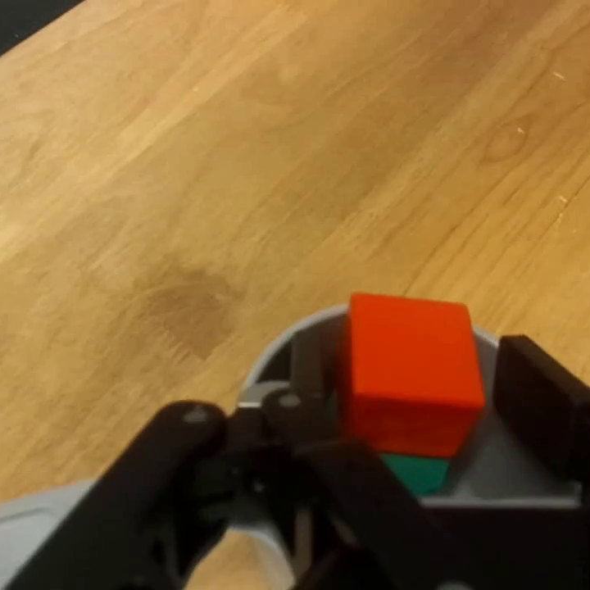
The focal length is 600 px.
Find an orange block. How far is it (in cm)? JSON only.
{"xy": [410, 388], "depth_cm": 15.0}
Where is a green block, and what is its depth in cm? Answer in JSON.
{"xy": [417, 469], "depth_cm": 16.2}
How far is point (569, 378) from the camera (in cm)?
13.6
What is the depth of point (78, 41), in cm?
25.1
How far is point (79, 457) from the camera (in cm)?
19.8
